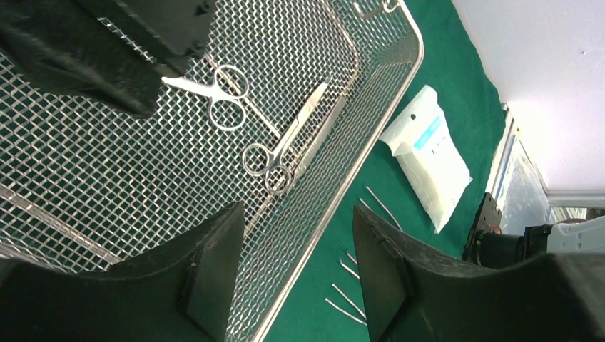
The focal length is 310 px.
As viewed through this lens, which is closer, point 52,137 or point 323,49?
point 52,137

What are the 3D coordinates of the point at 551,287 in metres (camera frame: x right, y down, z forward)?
(0.028, 0.013, 0.035)

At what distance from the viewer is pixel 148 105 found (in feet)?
0.408

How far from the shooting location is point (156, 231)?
215 millimetres

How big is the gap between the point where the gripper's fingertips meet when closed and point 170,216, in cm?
11.8

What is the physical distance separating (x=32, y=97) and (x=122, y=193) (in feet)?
0.245

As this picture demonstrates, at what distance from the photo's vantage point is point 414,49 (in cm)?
32.0

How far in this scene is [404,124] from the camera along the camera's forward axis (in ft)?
1.181

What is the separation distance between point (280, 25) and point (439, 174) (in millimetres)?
251

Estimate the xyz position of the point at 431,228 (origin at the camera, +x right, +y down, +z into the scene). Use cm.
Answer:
(17.7, 7.6, 42.2)

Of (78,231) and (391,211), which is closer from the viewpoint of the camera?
(78,231)

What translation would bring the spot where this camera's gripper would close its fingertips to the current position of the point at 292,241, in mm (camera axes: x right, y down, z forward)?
(-5, 33, 79)

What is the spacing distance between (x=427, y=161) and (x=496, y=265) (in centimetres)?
22.2

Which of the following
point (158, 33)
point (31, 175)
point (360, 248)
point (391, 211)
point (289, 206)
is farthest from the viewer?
point (391, 211)

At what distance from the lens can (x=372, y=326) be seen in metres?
0.106

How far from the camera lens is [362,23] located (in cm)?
33.3

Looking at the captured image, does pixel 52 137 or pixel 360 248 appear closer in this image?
pixel 360 248

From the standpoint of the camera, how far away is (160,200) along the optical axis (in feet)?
0.720

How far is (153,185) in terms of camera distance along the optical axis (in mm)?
217

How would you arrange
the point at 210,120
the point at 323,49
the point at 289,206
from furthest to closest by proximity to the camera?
1. the point at 323,49
2. the point at 289,206
3. the point at 210,120

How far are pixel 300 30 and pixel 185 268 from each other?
0.927 ft

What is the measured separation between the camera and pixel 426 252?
0.086m

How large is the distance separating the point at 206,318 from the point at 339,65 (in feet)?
0.972

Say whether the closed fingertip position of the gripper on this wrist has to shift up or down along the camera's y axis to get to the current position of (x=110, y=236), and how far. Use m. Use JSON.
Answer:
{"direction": "down", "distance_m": 0.024}

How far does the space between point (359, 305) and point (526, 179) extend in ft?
1.754

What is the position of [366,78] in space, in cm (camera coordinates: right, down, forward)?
(7.3, -10.9, 35.2)

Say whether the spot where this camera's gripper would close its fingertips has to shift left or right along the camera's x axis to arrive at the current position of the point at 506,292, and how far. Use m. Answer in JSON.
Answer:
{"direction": "right", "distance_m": 0.030}
